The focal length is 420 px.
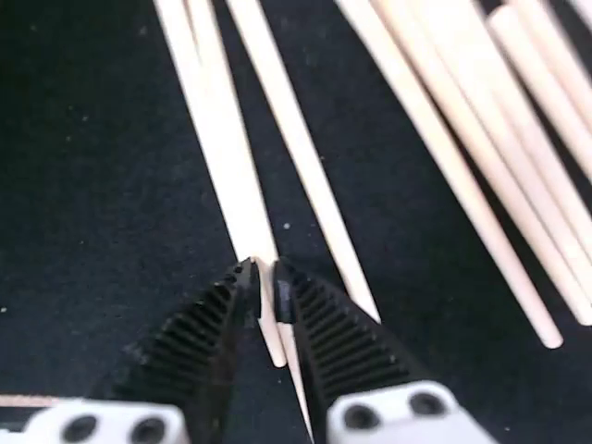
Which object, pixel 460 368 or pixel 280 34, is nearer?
pixel 280 34

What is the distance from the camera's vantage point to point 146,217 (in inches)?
4.60

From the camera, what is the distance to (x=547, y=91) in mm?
105

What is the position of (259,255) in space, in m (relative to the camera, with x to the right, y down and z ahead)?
(-0.009, 0.012, 0.122)

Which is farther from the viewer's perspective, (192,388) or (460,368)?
(460,368)

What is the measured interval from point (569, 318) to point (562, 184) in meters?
0.047

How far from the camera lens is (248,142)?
0.110 m

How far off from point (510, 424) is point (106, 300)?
14.5cm

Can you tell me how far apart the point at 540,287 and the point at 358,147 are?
0.072 meters

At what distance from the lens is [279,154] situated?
111 millimetres

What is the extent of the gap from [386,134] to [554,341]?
88mm

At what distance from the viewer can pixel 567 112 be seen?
0.107 metres

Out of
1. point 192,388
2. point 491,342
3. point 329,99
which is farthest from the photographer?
point 491,342

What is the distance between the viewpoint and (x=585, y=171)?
4.46 inches

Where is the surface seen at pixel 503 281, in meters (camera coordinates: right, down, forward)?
(0.064, 0.020, 0.127)

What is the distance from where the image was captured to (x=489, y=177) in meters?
0.113

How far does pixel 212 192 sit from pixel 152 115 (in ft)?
0.082

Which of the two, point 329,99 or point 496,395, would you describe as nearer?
point 329,99

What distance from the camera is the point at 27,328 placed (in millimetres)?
130

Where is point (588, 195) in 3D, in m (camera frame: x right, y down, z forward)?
(0.082, -0.006, 0.116)

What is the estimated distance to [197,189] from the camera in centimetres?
11.4

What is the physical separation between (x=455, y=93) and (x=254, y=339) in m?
0.092

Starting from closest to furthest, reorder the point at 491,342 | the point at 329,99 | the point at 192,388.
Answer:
the point at 192,388 → the point at 329,99 → the point at 491,342
